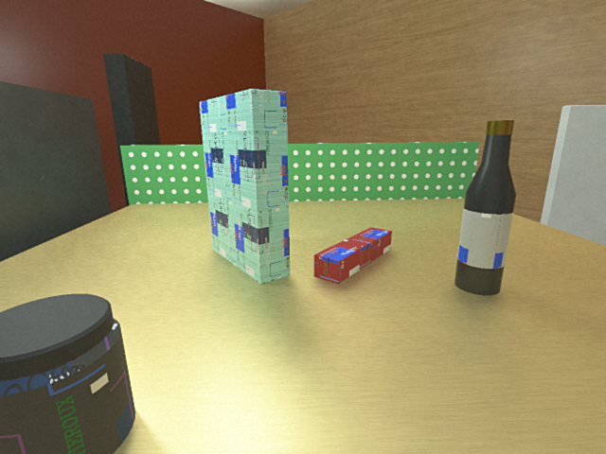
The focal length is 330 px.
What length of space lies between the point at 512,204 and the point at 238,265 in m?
0.41

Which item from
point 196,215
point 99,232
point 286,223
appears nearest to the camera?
point 286,223

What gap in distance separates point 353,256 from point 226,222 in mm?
222

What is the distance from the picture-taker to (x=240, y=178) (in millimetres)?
488

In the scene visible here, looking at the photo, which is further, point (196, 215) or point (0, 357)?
point (196, 215)

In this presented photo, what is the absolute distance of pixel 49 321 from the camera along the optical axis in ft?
0.70

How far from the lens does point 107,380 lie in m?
0.21

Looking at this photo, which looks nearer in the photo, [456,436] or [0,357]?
[0,357]

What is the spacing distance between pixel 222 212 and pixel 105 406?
0.38 meters

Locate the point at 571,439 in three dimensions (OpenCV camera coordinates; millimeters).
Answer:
(195, 155, 238)

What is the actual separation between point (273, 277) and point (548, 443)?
0.36 m

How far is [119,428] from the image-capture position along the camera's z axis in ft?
0.75

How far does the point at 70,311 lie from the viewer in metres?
0.22

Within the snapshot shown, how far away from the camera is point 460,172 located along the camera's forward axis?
1.11 m

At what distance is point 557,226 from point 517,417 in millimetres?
1436

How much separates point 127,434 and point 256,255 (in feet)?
0.92

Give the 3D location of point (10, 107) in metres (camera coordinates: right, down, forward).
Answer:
(-0.644, -0.264, 0.721)

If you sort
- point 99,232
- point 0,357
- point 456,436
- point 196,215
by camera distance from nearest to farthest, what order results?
point 0,357 → point 456,436 → point 99,232 → point 196,215

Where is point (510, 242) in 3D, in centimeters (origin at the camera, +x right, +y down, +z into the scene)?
(42.6, 3.2, 67.1)

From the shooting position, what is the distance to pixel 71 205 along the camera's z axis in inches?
35.98

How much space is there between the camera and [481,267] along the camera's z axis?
443mm

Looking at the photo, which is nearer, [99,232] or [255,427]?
[255,427]

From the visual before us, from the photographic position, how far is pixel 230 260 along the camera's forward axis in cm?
57.5
